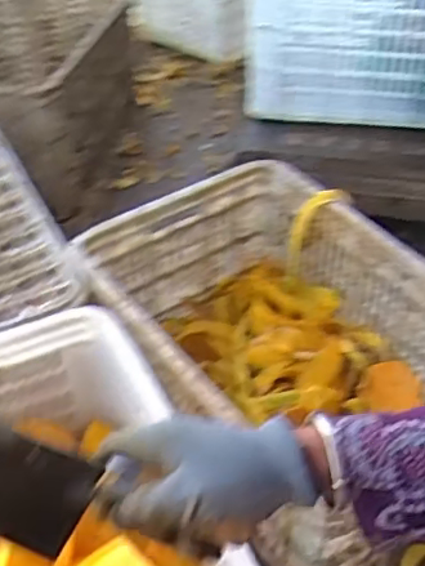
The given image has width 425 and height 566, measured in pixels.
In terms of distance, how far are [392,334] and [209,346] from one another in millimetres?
264

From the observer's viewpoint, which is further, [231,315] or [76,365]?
[231,315]

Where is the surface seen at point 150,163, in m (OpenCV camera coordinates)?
(-0.132, -0.253, 1.593)

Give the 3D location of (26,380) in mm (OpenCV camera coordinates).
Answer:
(-221, 117, 885)

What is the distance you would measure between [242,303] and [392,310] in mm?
276

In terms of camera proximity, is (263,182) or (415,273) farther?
(263,182)

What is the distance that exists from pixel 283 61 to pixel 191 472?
109.1cm

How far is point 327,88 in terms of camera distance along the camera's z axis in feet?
4.53

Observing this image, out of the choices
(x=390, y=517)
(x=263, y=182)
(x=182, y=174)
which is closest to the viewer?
(x=390, y=517)

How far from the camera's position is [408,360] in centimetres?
102.4

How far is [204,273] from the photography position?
1.17 meters

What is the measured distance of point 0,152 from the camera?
1.14 m

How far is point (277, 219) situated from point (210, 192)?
4.82 inches

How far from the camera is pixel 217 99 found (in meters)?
1.76

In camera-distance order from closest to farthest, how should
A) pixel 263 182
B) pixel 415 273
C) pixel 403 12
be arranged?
pixel 415 273 → pixel 263 182 → pixel 403 12

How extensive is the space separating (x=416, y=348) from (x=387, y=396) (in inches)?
3.07

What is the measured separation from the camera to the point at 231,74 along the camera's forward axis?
182.5 centimetres

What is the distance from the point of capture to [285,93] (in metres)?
1.39

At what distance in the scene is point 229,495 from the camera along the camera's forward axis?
419 mm

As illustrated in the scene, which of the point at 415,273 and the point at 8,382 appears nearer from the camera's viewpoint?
the point at 8,382

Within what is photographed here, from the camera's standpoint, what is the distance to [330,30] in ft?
4.44

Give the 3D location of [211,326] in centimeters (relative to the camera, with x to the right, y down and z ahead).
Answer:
(-0.1, 6.6, 111.5)

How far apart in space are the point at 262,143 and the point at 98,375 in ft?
2.00
